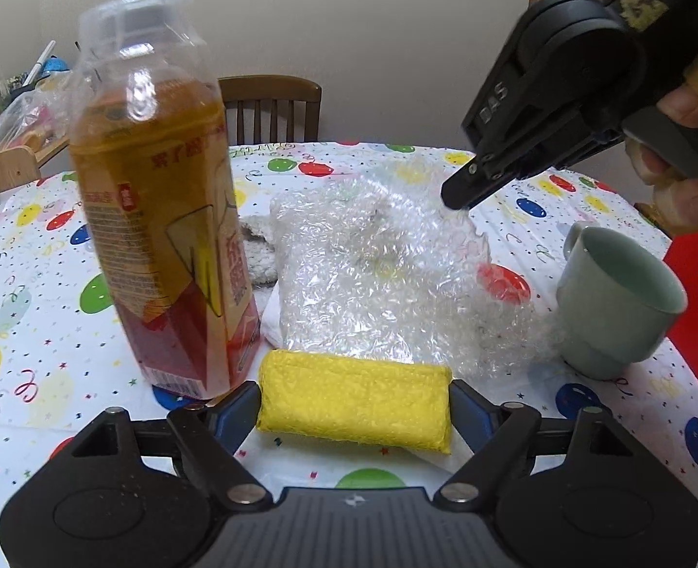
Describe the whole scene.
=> A black gripper holds a yellow, block-like object above a table covered with a white cloth printed with colourful balloons. A bottle of amber drink stands on the left, crumpled bubble wrap lies in the middle, and a pale green mug sits on the right. A hand holds a black device at the upper right, and a wooden chair stands behind the table.
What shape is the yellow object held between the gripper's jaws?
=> Roughly rectangular
Quick one: depth of the fluffy grey-white cloth seen at (x=257, y=257)? A rough figure will do. Spell it out.
=> nine inches
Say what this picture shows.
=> A gripper holds a yellow object over a table with a plastic bottle, bubble wrap and a mug on it.
depth from camera for the spot at pixel (x=175, y=133)
A rough figure will do. Spell it out.
=> four inches
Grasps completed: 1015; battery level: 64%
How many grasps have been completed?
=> 1015 grasps have been completed.
